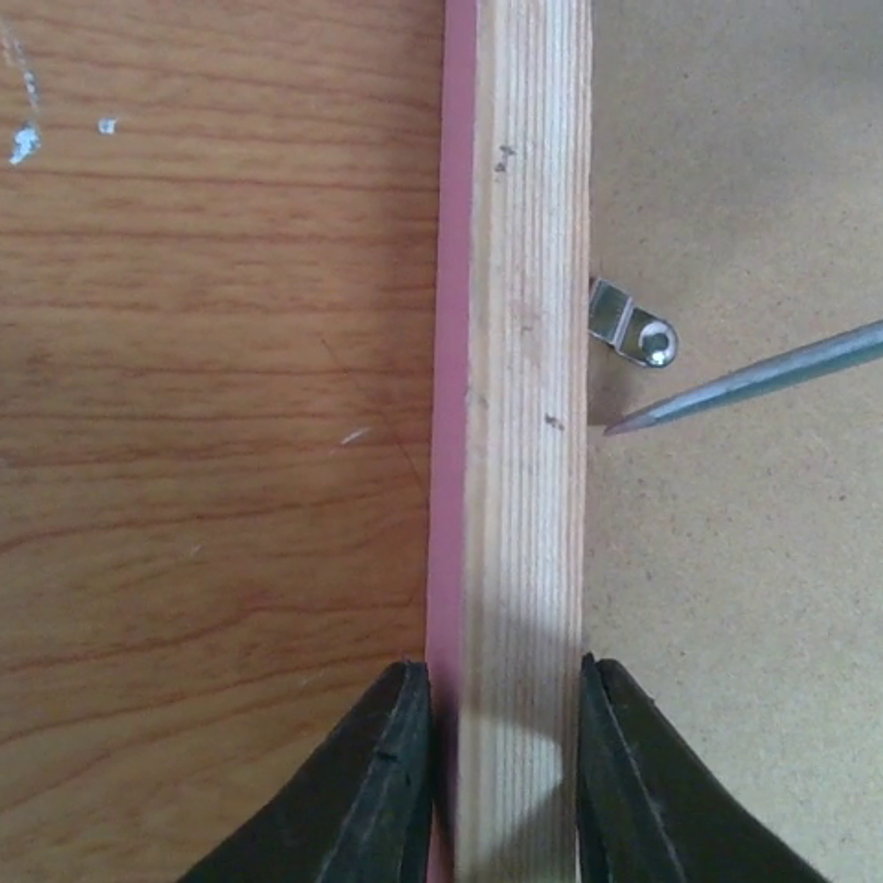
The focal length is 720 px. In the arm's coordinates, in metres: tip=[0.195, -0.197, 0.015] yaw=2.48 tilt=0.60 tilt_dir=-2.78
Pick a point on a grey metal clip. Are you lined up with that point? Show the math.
Grey metal clip: pixel (635, 332)
Where the gripper would land if lowered straight down: (502, 707)
Gap right in the image ≈ 0.021 m
Gap up in the image ≈ 0.052 m
Image right, in the arm's axes = (cos(yaw), sin(yaw)) = (cos(2.48), sin(2.48)) = (-0.789, 0.614)
Image up, in the arm's axes = (-sin(yaw), cos(yaw)) = (-0.614, -0.789)
Move = gap right × image right + gap up × image up = 0.021 × (-0.789, 0.614) + 0.052 × (-0.614, -0.789) = (-0.048, -0.028) m
Target = tip + move = (0.195, -0.197) + (-0.048, -0.028) = (0.147, -0.225) m
Distance to move = √((-0.048)² + (-0.028)²) = 0.056 m
Lined up (within 0.02 m)? 0.056 ≥ 0.02, so no
